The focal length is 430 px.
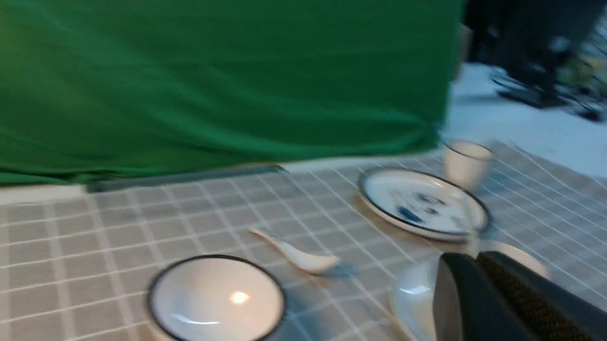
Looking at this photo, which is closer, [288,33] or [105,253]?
[105,253]

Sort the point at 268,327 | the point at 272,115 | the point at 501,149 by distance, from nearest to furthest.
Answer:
the point at 268,327 < the point at 272,115 < the point at 501,149

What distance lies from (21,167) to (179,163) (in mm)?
198

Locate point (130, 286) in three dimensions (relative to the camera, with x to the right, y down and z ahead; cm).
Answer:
(-17.3, 11.1, 42.8)

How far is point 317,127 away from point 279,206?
0.21m

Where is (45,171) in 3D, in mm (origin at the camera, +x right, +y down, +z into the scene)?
(-334, -5, 555)

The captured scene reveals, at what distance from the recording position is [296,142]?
737mm

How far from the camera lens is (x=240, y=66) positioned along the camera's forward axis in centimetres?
63.0

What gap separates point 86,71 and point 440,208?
51.7 centimetres

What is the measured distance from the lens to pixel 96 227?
19.61 inches

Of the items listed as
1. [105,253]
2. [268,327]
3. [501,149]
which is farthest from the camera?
[501,149]

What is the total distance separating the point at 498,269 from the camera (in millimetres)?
103

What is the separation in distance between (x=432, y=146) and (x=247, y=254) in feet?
1.67

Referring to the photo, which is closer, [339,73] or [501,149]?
[339,73]

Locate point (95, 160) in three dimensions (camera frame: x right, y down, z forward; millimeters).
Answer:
(-283, -21, 584)

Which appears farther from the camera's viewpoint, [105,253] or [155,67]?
[155,67]

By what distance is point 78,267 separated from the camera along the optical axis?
0.44 meters

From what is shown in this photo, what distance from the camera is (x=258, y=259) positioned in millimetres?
489

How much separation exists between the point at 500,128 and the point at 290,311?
79.0 cm

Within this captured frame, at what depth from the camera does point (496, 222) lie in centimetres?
64.4

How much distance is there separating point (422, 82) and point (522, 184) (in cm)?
25.7

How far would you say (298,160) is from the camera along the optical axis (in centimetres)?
73.4

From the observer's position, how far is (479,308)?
8.9 centimetres
